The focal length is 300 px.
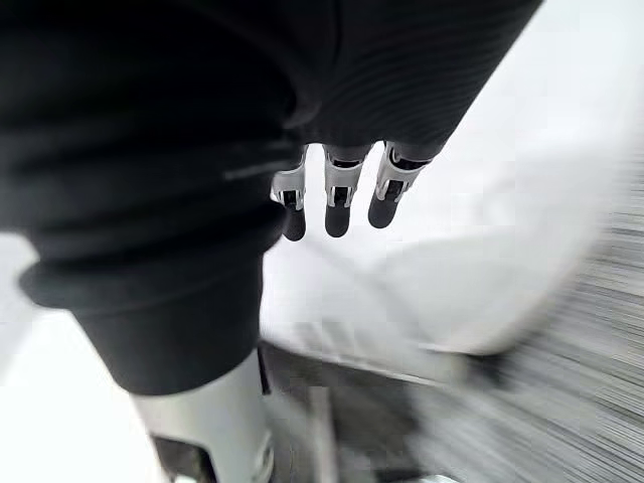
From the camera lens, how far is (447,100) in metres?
0.070

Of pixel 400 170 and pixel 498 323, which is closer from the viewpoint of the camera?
pixel 400 170

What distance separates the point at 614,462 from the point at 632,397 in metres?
0.089

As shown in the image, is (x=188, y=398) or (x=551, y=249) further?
(x=551, y=249)

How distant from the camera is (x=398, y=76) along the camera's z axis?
6.1 centimetres

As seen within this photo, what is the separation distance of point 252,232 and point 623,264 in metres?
0.631

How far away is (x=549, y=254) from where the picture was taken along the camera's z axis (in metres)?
0.238

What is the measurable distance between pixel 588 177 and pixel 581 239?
49 mm

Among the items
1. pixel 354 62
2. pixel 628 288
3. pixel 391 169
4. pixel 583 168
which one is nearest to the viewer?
pixel 354 62

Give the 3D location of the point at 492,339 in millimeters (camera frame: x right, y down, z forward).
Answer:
(160, 77, 272)

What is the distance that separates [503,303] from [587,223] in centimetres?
8.8

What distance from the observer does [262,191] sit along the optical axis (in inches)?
2.43

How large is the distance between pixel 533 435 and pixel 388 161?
1.850 feet

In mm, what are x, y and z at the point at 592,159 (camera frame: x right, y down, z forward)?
(207, -70, 224)

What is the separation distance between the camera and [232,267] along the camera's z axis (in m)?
0.058

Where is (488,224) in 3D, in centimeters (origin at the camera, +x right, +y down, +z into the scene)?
(13.8, -2.3, 24.0)

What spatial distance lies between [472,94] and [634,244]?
59.9cm

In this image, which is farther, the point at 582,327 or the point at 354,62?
the point at 582,327

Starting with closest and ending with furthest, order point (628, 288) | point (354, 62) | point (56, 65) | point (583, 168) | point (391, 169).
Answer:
point (56, 65) < point (354, 62) < point (391, 169) < point (583, 168) < point (628, 288)

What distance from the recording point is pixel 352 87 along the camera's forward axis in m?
0.063

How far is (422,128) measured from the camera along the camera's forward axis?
7.9 centimetres

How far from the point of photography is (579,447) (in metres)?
0.423

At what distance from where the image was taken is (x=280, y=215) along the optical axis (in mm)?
65
